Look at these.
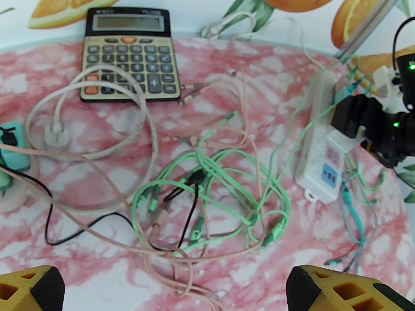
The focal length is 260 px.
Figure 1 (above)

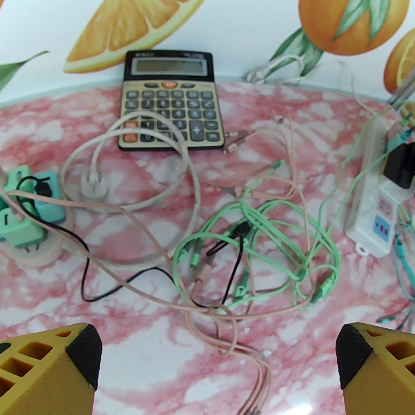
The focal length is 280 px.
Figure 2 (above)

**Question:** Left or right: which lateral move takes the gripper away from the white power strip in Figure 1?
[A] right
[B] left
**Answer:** [B]

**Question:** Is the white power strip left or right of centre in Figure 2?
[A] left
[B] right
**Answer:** [B]

